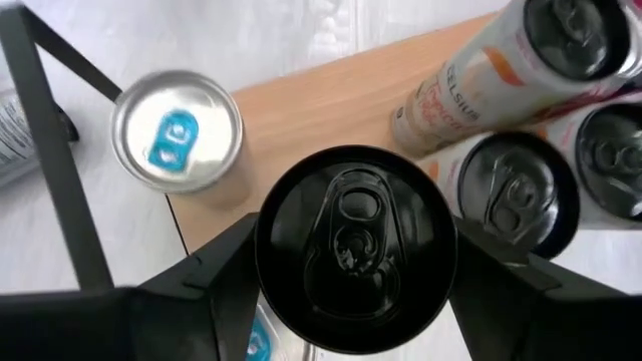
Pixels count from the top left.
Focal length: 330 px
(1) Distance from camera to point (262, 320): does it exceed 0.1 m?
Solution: yep
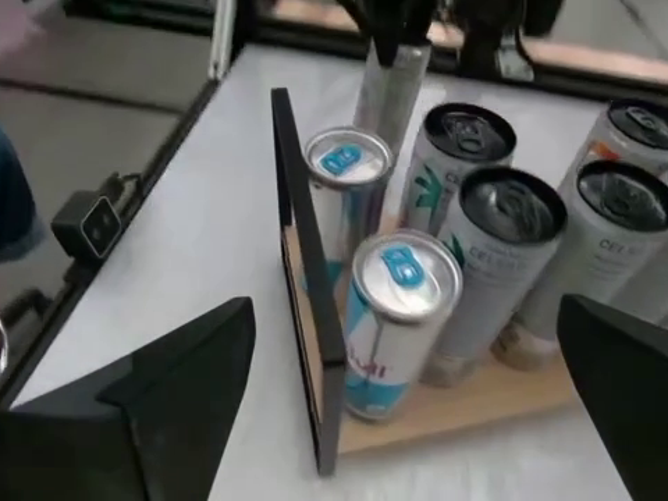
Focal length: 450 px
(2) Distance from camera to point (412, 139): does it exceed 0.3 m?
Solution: yep
